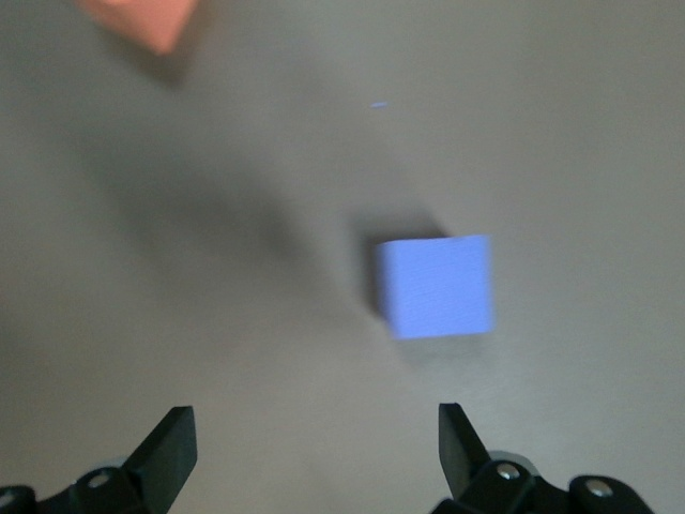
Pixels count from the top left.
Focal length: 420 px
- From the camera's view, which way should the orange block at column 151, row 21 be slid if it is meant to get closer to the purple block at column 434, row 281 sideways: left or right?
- right
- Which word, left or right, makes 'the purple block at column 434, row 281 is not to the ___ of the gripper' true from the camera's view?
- left
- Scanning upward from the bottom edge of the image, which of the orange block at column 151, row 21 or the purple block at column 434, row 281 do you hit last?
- the orange block
